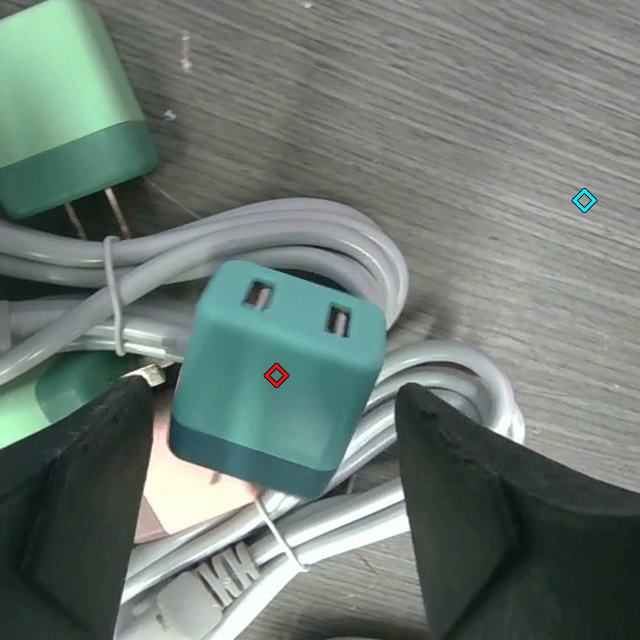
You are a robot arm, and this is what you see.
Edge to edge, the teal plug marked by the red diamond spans 41 mm.
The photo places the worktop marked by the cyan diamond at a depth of 176 mm.
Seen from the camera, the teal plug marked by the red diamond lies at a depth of 125 mm.
